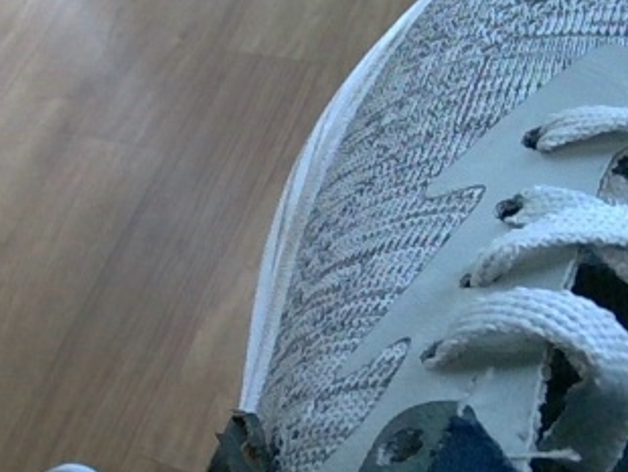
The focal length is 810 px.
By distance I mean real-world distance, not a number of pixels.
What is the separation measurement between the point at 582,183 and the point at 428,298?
2.3 cm

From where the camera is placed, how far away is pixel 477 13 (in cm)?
13.9

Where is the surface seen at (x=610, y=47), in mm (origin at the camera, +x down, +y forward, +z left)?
(-26, 122, -41)

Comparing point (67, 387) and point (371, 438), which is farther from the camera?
point (67, 387)

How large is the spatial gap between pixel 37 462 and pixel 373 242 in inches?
21.78

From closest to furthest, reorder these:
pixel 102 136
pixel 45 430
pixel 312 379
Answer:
1. pixel 312 379
2. pixel 45 430
3. pixel 102 136

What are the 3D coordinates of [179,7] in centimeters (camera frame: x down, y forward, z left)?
(-24.3, 85.5, 14.3)

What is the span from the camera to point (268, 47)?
0.802 metres

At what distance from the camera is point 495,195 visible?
0.334ft

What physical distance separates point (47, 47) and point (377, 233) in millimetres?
821

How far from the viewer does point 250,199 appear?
27.51 inches

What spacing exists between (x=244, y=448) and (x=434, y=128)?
0.189ft

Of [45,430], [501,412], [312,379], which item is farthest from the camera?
[45,430]

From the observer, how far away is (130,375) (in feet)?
2.031

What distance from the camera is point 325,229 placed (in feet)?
0.398

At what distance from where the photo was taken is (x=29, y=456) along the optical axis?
591 mm

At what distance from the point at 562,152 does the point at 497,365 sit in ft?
0.118

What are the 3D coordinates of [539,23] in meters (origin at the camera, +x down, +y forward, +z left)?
(-0.032, 0.130, -0.034)

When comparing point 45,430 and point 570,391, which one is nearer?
point 570,391

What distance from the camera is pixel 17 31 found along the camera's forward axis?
87.1 cm

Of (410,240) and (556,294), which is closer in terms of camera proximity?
(556,294)

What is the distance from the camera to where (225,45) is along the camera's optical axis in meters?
0.812
